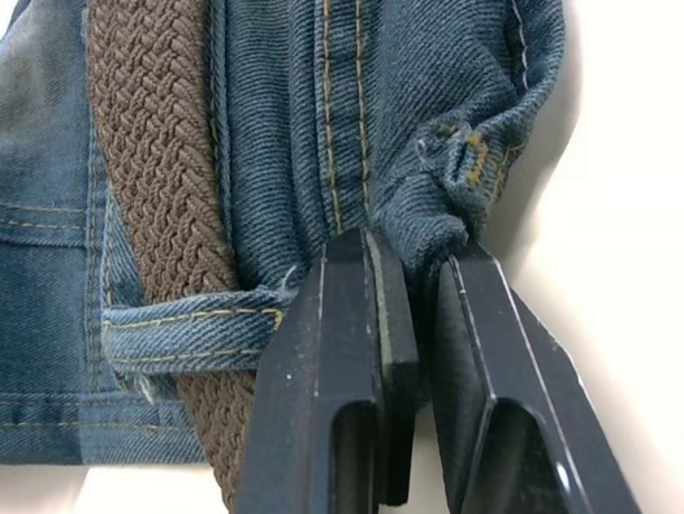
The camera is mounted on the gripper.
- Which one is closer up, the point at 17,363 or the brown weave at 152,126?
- The brown weave at 152,126 is nearer the lens.
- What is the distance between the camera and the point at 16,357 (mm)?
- Maybe 134mm.
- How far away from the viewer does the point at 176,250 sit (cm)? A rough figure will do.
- Somewhere near 10cm.
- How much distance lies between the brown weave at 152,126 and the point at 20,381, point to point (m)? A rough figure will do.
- Estimated: 0.08m.
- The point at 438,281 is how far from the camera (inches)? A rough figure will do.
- Estimated at 3in.
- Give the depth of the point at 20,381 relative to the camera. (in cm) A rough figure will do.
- 13cm, roughly.
